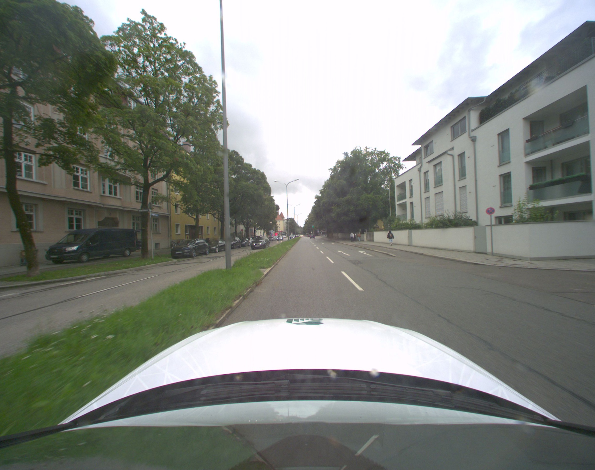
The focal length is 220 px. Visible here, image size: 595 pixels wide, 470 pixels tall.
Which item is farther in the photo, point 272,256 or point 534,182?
point 534,182

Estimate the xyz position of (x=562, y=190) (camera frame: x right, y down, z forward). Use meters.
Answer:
(15.69, -2.57, 13.38)

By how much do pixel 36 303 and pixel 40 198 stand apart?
55.3ft

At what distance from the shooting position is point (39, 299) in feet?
20.8

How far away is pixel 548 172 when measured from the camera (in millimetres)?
13865

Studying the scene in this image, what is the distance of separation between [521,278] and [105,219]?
31015 millimetres

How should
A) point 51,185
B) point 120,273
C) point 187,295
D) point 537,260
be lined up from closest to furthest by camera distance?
point 187,295 < point 537,260 < point 120,273 < point 51,185

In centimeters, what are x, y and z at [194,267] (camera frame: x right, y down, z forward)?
(-576, 180, 1200)

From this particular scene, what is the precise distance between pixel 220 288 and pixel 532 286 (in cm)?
825

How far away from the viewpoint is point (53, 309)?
17.3 feet

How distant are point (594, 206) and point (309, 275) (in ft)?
46.6

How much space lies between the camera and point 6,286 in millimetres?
8768

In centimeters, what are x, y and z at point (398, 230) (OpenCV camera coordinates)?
(1071, -33, 2468)

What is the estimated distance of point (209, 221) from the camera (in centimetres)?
4603

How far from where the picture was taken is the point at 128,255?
766 inches

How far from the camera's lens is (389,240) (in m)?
27.3

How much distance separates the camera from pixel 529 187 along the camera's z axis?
13.8 meters

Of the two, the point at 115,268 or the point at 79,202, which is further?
the point at 79,202

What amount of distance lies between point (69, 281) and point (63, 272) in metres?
2.31

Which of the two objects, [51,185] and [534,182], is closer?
[534,182]

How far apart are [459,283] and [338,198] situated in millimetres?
36378

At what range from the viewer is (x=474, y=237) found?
13845mm

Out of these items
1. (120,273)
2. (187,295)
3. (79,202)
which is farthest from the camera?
(79,202)
